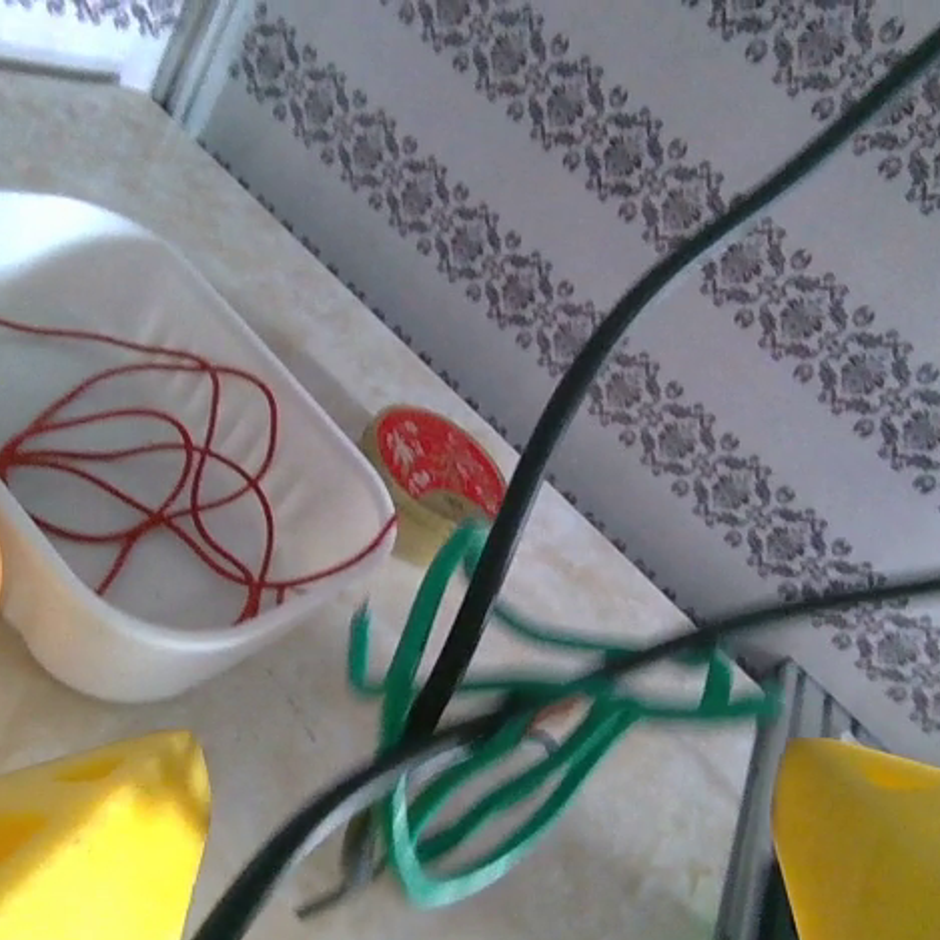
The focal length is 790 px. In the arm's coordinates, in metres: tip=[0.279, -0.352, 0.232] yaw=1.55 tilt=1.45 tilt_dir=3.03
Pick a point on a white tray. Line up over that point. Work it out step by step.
White tray: at (31, 259)
Spot straight below the gripper: below the picture
Offset right in the picture ~ -0.157 m
Offset up in the picture ~ 0.321 m
Picture right, in the arm's axes = (cos(yaw), sin(yaw)) = (cos(1.55), sin(1.55)) = (0.021, 1.000)
Picture up, in the arm's axes = (-sin(yaw), cos(yaw)) = (-1.000, 0.021)
Move = offset right * picture right + offset up * picture up = -0.157 * (0.021, 1.000) + 0.321 * (-1.000, 0.021) = (-0.324, -0.150) m
New position = tip + move = (0.279, -0.352) + (-0.324, -0.150) = (-0.045, -0.502) m
Length of the move = sqrt((-0.324)**2 + (-0.150)**2) = 0.357 m
Lined up before moving (within 0.02 m)? 0.357 >= 0.02, so no
